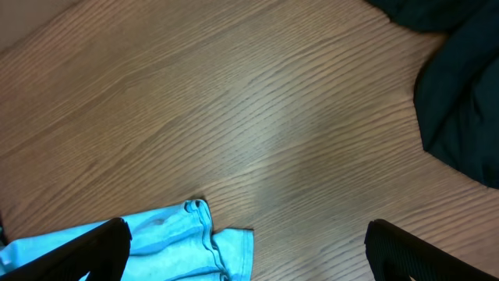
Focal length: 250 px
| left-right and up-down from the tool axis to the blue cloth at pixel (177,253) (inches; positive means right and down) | [-4.5, 10.5] |
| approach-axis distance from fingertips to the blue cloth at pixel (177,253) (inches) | 8.8 |
